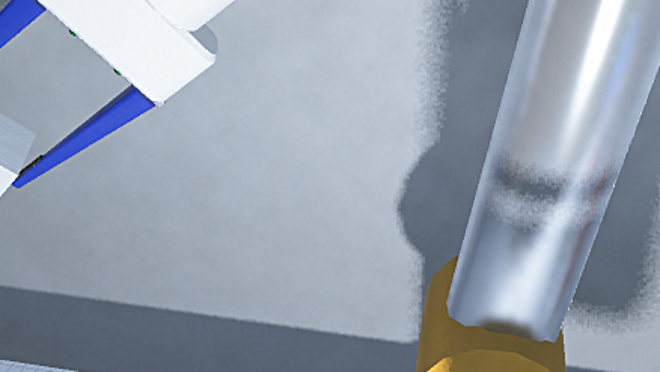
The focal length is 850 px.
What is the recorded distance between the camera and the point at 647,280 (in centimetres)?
93.7

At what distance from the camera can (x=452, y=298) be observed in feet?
1.859

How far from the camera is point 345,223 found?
100.8 centimetres

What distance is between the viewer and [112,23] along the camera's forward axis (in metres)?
0.518

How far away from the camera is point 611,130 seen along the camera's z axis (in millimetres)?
460

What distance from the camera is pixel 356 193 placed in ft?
3.226
